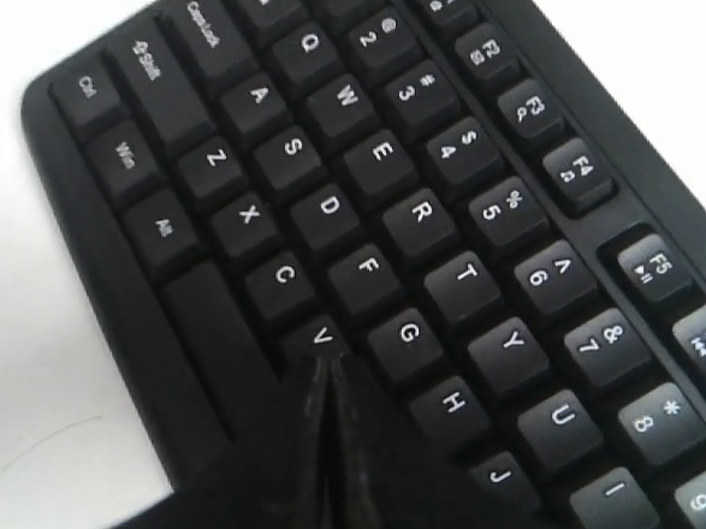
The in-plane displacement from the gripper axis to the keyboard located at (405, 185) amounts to 2 centimetres to the right and 4 centimetres up.
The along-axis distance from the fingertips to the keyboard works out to 4 centimetres.
